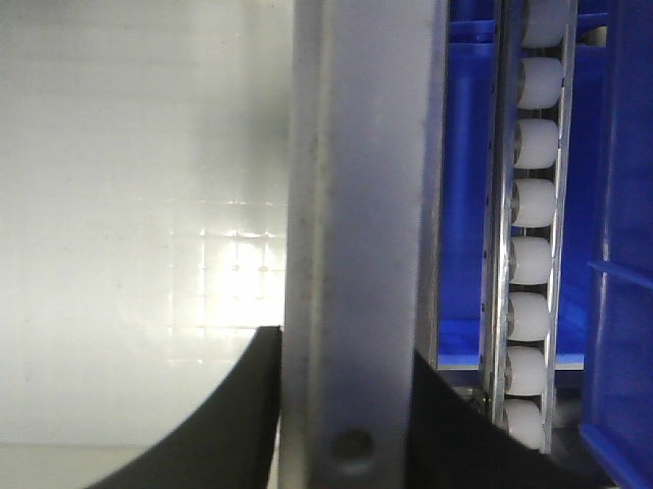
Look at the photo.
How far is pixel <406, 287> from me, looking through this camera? The camera sees pixel <406, 287> at a depth of 7.5 cm.
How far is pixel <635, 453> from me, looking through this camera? The camera sees pixel <635, 453> at a depth of 26.9 cm.
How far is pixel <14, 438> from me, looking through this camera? The camera sees pixel <14, 438> at a depth of 29.2 cm.
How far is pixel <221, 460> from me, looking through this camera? The camera sees pixel <221, 460> at a depth of 6.6 cm.
